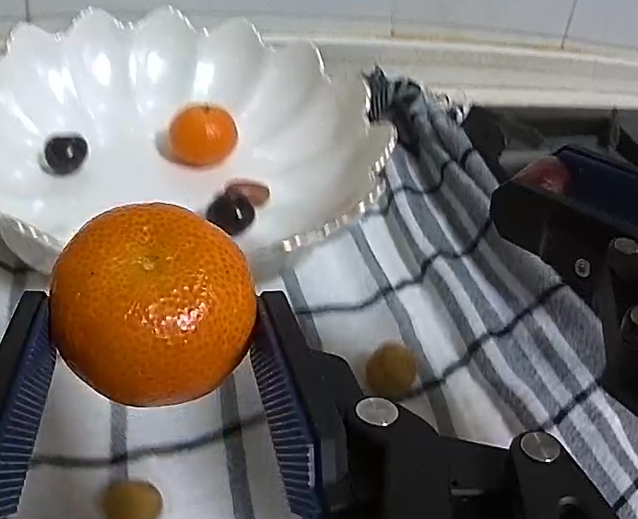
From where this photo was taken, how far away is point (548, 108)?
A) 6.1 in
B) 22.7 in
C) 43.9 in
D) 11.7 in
B) 22.7 in
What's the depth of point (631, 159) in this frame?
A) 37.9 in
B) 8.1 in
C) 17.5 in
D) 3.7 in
C) 17.5 in
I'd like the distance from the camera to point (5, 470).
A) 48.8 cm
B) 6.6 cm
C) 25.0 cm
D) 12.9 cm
B) 6.6 cm
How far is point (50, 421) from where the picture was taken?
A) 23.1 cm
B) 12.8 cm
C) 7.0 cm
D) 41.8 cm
A) 23.1 cm
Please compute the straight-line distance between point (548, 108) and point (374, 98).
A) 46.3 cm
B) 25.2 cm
B) 25.2 cm
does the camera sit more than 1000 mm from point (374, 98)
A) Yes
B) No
B) No
